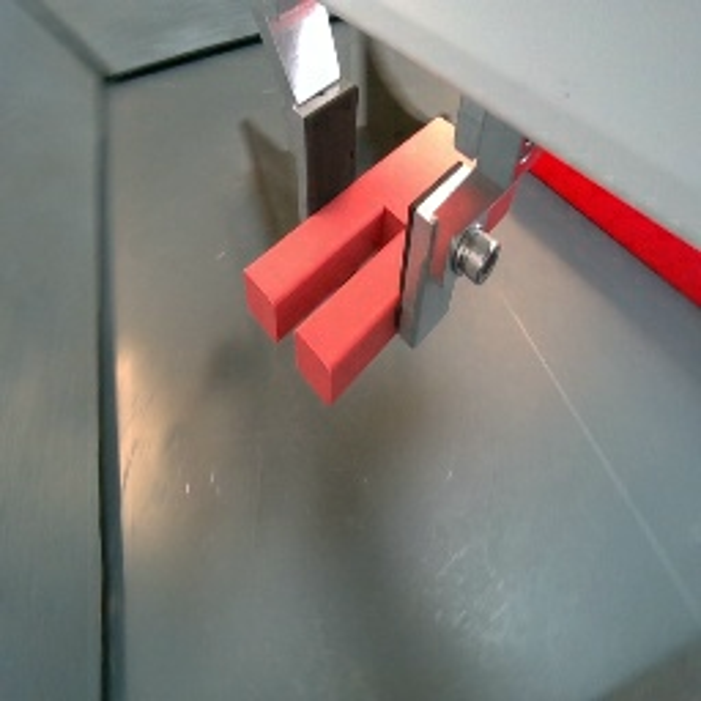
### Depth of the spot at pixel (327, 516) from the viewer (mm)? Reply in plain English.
That's 217mm.

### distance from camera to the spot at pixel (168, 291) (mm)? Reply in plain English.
About 296mm from the camera.

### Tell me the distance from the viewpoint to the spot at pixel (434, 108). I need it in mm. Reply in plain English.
Depth: 381mm.

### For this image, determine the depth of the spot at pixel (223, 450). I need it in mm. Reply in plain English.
237mm or so.

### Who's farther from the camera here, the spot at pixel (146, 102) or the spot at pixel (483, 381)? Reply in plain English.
The spot at pixel (146, 102) is more distant.

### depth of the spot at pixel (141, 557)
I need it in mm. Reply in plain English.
Close to 212mm.

